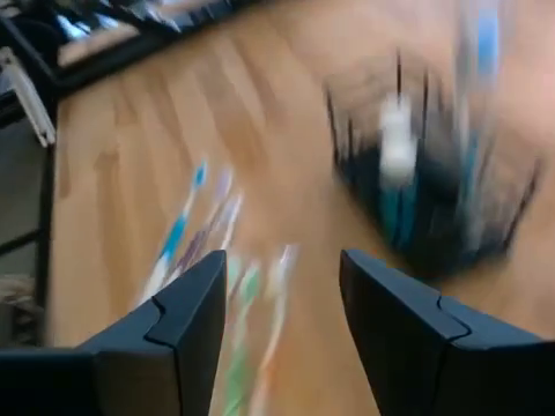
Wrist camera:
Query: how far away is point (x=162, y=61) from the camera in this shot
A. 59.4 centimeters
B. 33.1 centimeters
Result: A
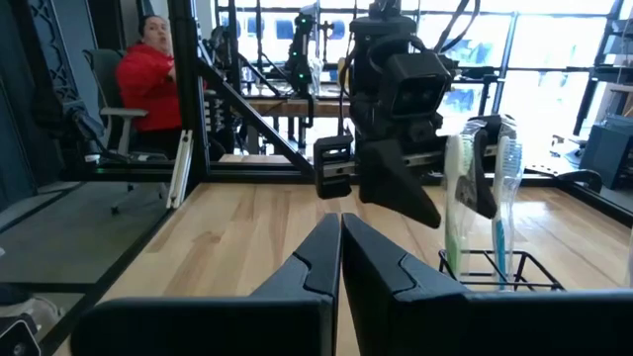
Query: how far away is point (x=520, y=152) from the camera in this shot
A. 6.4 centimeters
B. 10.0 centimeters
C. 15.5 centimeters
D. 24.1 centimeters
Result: D
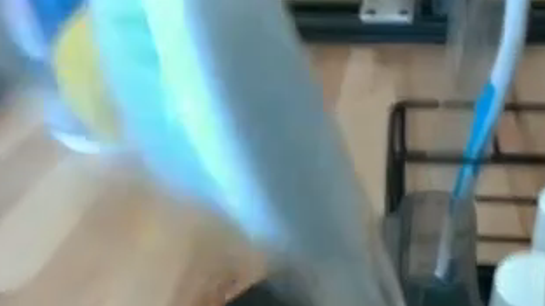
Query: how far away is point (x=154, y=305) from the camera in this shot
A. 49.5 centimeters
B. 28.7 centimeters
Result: B
